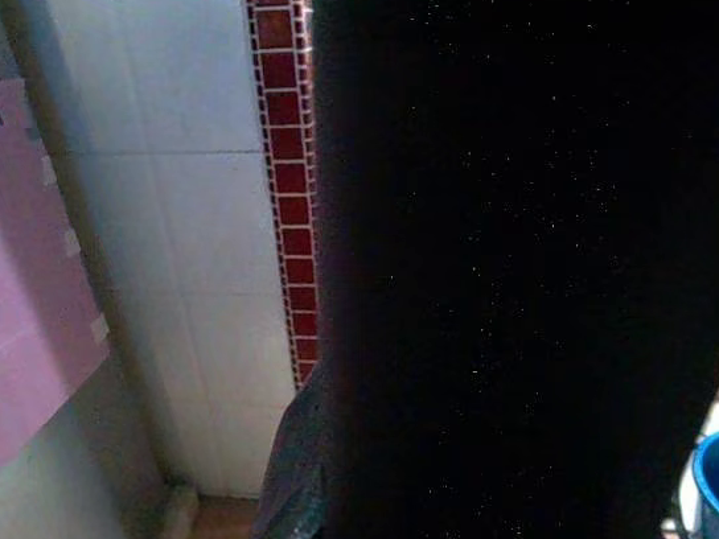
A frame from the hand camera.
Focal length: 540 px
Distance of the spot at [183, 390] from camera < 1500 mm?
Yes
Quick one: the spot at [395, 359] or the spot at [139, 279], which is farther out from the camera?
The spot at [139, 279]
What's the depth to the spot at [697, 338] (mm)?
63 mm
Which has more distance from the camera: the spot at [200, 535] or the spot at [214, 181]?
The spot at [200, 535]
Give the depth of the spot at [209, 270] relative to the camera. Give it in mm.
886 mm
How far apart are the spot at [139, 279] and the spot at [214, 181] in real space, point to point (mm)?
239 mm
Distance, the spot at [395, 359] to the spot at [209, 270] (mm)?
856 mm
